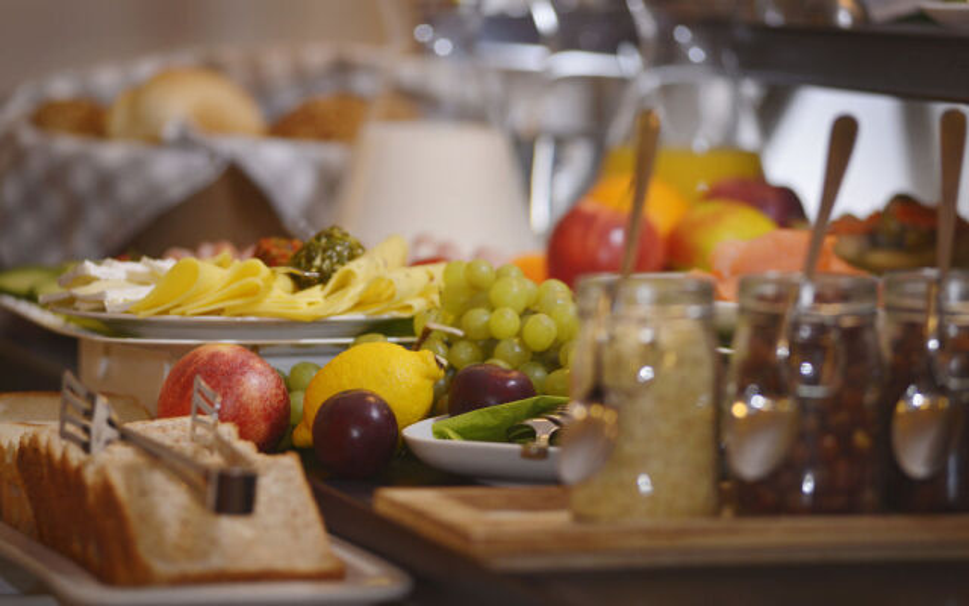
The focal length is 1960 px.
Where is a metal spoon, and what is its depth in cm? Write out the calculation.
Pixel: (592, 406)
Endpoints: (574, 482), (653, 112)
Apparent span = √((653 − 574)² + (482 − 112)²) = 378 px
Physical span ≈ 18.3 cm
Depth = focal length × physical span ÷ apparent span = 1960 × 18.3 ÷ 378 = 94.9 cm
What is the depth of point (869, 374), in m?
0.987
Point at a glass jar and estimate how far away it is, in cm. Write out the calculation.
Pixel: (650, 396)
Endpoints: (644, 274), (653, 517)
Apparent span = √((653 − 644)² + (517 − 274)²) = 243 px
Physical span ≈ 11.9 cm
Depth = focal length × physical span ÷ apparent span = 1960 × 11.9 ÷ 243 = 96.0 cm
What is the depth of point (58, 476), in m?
1.100
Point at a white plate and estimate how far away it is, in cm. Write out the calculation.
Pixel: (232, 327)
Endpoints: (50, 309), (398, 318)
Apparent span = √((398 − 50)² + (318 − 309)²) = 348 px
Physical span ≈ 24.0 cm
Depth = focal length × physical span ÷ apparent span = 1960 × 24.0 ÷ 348 = 135.2 cm
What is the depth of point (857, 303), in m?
0.986
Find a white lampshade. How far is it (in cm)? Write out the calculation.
Pixel: (436, 187)
Endpoints: (348, 173), (524, 202)
Apparent span = √((524 − 348)² + (202 − 173)²) = 178 px
Physical span ≈ 17.9 cm
Depth = focal length × physical span ÷ apparent span = 1960 × 17.9 ÷ 178 = 197.1 cm
